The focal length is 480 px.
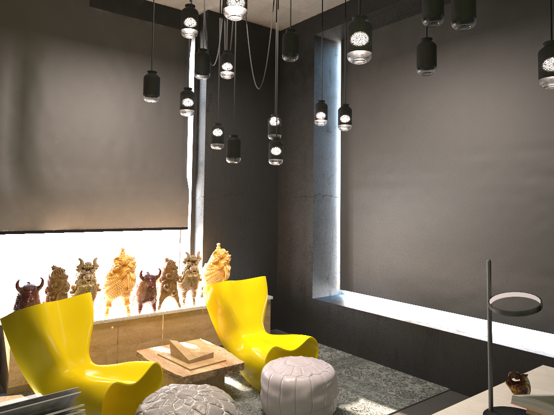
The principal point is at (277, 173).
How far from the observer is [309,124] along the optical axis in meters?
5.88

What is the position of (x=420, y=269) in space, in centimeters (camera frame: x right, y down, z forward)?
(151, 102, 502)

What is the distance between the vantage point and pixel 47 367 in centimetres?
341

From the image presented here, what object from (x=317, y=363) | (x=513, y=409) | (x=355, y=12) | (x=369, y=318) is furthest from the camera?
(x=355, y=12)

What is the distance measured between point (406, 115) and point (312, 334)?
2.75 m

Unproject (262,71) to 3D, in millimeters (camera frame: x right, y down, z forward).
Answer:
(-193, -1324, 6217)

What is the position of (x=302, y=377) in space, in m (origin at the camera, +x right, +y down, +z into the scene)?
(0.18, 1.50, 3.51)

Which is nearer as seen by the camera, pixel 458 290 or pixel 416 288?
pixel 458 290

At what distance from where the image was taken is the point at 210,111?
572 cm

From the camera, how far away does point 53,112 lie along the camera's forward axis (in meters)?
4.82

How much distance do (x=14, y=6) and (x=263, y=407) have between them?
14.1ft

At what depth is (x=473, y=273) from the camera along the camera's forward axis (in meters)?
4.56

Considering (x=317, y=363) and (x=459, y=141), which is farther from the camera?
(x=459, y=141)

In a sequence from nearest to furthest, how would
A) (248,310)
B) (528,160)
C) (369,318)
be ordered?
(528,160)
(248,310)
(369,318)

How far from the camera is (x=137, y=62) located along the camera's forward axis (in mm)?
5407

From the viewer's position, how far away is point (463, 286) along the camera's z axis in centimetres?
463

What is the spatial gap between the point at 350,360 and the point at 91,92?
12.9 ft

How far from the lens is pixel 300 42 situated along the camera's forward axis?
608cm

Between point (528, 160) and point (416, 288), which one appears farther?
point (416, 288)

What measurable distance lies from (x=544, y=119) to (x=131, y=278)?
398 cm

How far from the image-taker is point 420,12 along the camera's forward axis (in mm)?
5143

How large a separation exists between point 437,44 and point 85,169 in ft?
12.8

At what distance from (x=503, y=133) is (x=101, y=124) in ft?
13.2
